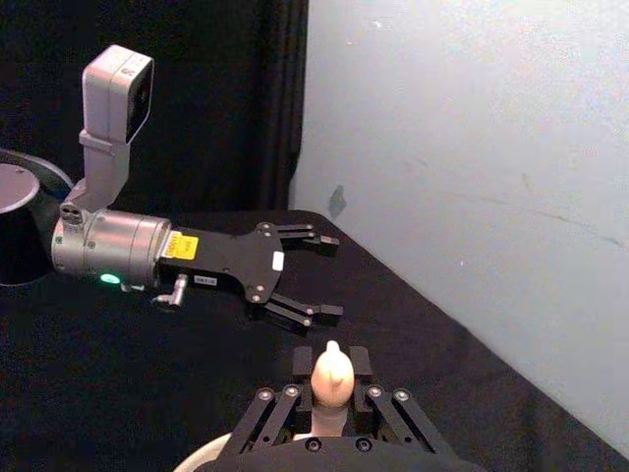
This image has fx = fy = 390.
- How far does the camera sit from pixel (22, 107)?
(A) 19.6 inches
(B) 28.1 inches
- B
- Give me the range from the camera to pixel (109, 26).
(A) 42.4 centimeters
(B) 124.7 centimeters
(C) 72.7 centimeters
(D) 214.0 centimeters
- C
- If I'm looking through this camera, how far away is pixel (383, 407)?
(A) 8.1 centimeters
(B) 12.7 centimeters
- B
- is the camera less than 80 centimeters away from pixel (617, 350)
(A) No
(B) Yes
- B
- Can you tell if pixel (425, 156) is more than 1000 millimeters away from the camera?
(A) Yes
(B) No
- B
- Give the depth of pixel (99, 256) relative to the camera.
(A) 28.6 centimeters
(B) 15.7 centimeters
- A
